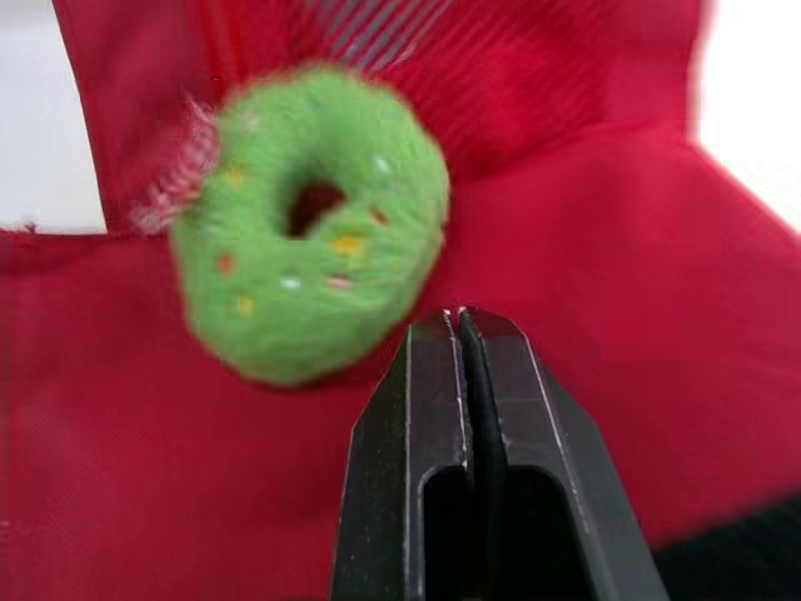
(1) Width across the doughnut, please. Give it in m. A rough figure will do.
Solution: 0.05 metres
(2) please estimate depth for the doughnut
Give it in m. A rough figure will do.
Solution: Depth: 0.09 metres.
